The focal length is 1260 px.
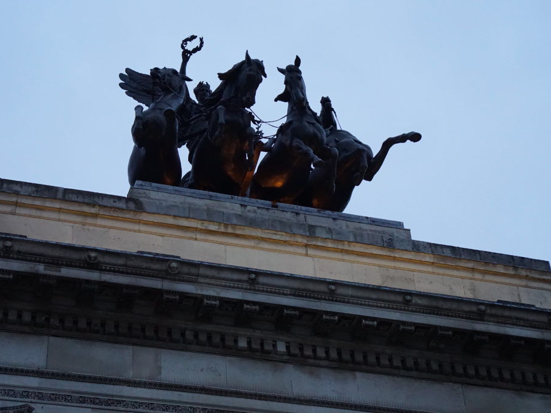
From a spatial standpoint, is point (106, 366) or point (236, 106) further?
point (236, 106)

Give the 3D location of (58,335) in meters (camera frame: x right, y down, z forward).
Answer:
(-3.32, 1.98, 19.39)

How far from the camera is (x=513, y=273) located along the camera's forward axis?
80.7 ft

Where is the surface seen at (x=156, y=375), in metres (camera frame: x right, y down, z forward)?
(-1.82, 2.61, 19.46)

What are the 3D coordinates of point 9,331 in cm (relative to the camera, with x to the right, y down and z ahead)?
(-404, 189, 1919)

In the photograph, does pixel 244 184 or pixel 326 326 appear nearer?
pixel 326 326

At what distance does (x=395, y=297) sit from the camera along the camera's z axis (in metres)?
21.2

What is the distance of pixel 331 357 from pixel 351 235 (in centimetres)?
403

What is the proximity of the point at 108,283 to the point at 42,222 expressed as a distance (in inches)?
122

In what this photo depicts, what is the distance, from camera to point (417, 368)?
21203 millimetres

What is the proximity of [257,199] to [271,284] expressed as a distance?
4825mm

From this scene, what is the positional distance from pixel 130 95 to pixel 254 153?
3.33 metres

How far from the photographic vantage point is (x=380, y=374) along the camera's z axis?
68.7 feet

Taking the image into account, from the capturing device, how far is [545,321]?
2202 centimetres

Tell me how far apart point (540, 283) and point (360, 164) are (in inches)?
181

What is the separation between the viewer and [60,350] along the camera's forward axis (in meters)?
19.2

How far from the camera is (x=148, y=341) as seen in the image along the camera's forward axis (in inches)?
780

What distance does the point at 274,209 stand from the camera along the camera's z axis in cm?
2422

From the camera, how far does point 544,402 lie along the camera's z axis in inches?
856

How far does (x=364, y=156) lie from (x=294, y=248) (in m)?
4.31
